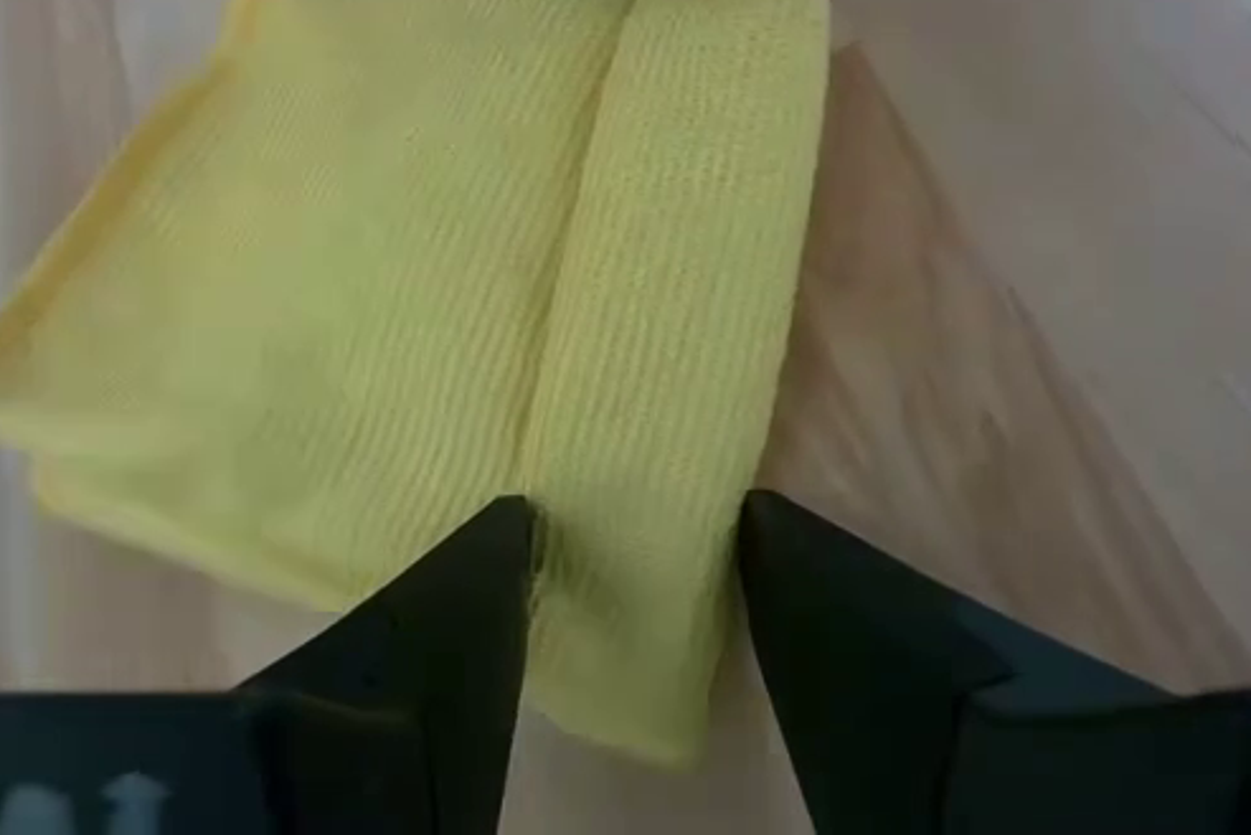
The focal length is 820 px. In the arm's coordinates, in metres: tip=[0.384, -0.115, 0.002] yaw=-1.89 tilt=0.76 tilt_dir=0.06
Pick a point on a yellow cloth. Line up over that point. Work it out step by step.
Yellow cloth: pixel (407, 290)
Going straight down, the gripper lands at: (629, 529)
Gap right in the image ~ -0.034 m
Gap up in the image ~ 0.038 m
Image right, in the arm's axes = (cos(yaw), sin(yaw)) = (cos(-1.89), sin(-1.89)) = (-0.314, -0.949)
Image up, in the arm's axes = (-sin(yaw), cos(yaw)) = (0.949, -0.314)
Move = gap right * image right + gap up * image up = -0.034 * (-0.314, -0.949) + 0.038 * (0.949, -0.314) = (0.047, 0.020) m
Target = tip + move = (0.384, -0.115) + (0.047, 0.020) = (0.431, -0.095) m
Distance to move = sqrt(0.047**2 + 0.020**2) = 0.051 m
Lined up before moving (within 0.02 m)? 0.051 >= 0.02, so no
